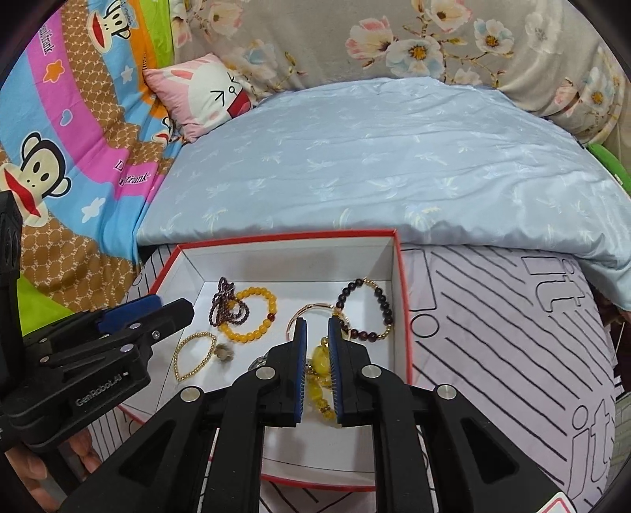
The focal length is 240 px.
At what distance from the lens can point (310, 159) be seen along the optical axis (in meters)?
0.373

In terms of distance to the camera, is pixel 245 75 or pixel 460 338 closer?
pixel 460 338

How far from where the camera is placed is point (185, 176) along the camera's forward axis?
448mm

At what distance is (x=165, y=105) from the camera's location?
1.913 feet

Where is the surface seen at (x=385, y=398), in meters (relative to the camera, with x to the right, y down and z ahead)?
(0.021, 0.041, 0.065)

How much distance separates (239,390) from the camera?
0.069 m

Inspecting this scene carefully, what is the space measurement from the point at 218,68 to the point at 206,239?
0.833 metres

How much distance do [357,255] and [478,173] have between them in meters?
0.239

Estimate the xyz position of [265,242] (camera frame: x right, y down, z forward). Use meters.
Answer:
(-0.048, -0.022, 0.222)

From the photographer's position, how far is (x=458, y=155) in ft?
1.052

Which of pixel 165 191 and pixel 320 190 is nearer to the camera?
pixel 320 190

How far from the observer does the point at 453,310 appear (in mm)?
199

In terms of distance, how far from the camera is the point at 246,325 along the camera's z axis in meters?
0.233

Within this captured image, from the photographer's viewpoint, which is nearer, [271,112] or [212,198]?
[212,198]

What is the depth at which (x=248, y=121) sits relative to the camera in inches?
25.58

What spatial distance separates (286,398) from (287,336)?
15.2 cm

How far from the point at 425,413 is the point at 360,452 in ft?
0.383

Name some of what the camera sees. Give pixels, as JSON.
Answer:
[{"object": "chunky yellow stone bracelet", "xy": [320, 361]}]
